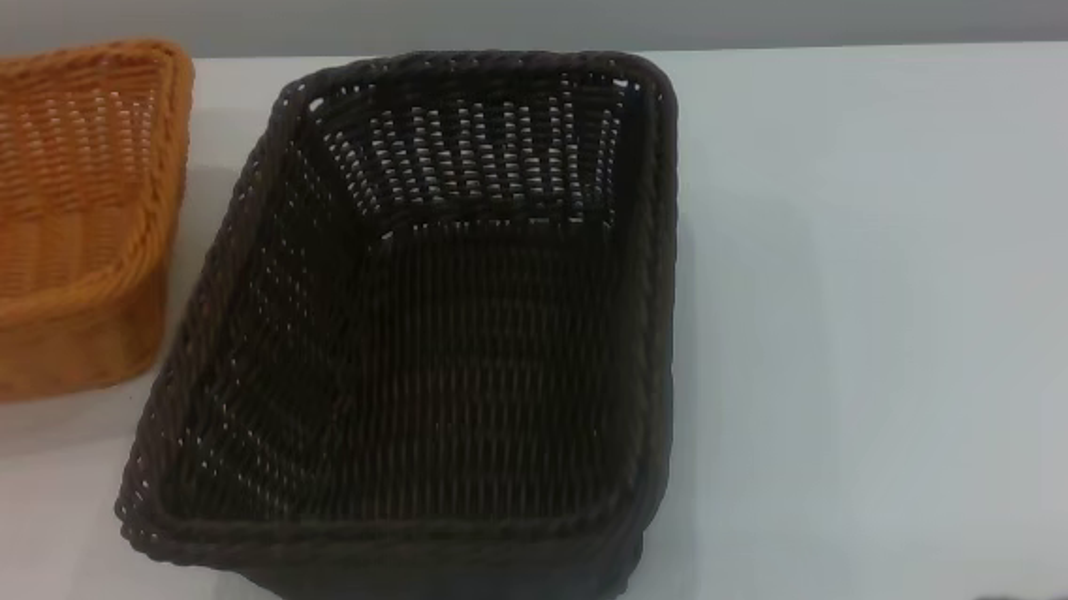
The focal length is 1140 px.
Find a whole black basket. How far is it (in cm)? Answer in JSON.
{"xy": [433, 345], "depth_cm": 54.7}
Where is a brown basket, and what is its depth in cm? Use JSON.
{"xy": [78, 194], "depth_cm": 61.3}
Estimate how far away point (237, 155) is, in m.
0.66
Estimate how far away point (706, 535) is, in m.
0.48
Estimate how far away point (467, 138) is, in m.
0.57
